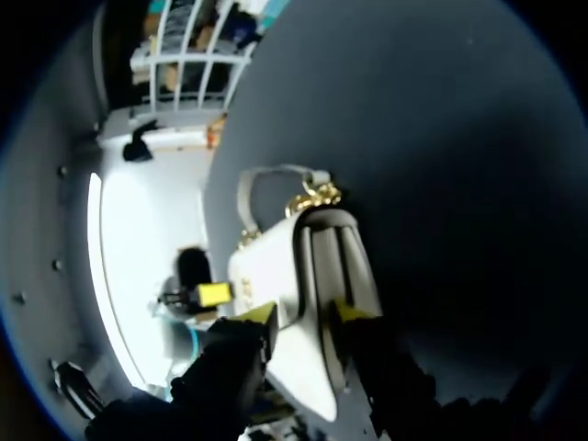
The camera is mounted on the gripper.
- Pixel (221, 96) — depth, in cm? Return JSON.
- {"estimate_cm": 291.8}
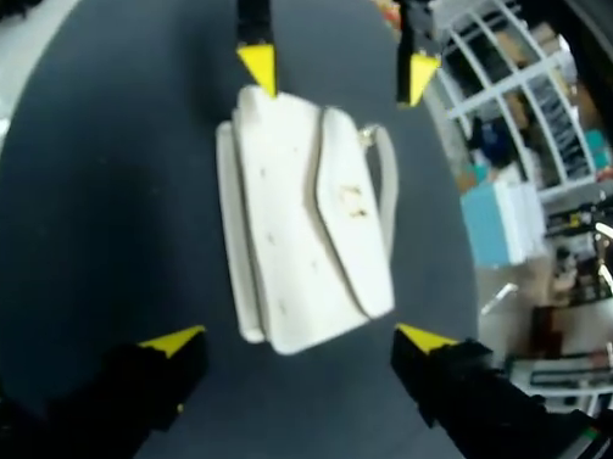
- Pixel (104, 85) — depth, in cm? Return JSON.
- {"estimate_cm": 16.8}
